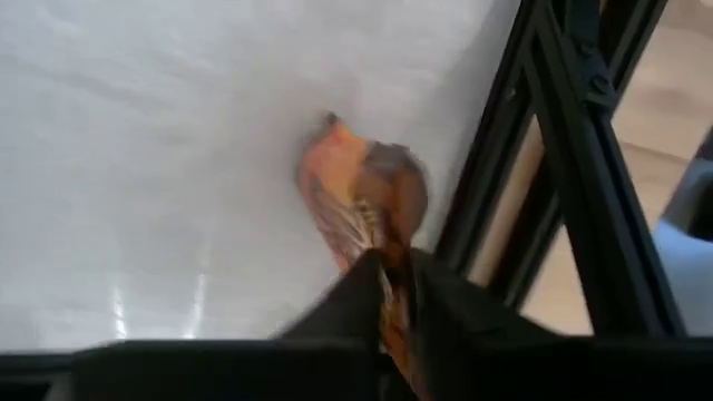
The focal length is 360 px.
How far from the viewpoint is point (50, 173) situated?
16.5 cm

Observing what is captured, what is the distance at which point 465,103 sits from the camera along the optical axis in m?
0.212

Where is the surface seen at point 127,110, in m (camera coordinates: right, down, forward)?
(-0.108, -0.043, 0.165)

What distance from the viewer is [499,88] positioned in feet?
0.685

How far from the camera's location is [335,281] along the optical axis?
234 mm

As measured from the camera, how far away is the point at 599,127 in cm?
15.4

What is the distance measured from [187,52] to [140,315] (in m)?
0.146

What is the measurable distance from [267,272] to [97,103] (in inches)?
4.75

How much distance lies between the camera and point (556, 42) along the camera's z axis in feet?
0.563

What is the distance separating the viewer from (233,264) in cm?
20.8

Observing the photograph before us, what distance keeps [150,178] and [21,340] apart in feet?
0.374

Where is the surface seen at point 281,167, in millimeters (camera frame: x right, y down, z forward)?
(-44, -19, 195)

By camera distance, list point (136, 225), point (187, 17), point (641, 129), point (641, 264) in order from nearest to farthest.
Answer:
point (641, 264)
point (187, 17)
point (136, 225)
point (641, 129)

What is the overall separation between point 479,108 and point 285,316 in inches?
6.99

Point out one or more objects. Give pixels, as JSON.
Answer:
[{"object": "orange-brown crinkly packet", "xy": [357, 194]}]

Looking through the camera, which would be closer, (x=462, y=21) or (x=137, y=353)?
(x=137, y=353)

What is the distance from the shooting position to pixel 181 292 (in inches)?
8.10

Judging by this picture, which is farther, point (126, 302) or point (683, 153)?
point (683, 153)
